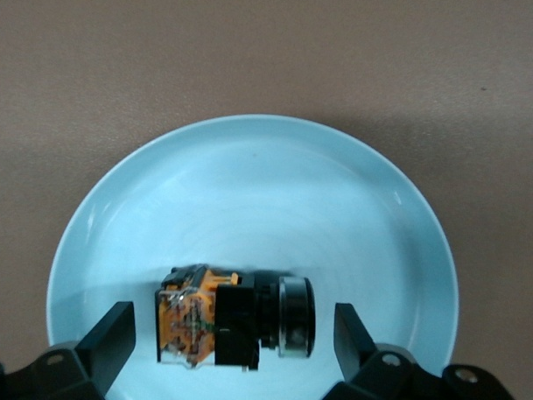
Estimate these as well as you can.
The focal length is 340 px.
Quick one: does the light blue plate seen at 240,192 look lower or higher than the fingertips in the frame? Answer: higher
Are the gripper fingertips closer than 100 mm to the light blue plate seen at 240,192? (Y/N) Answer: Y
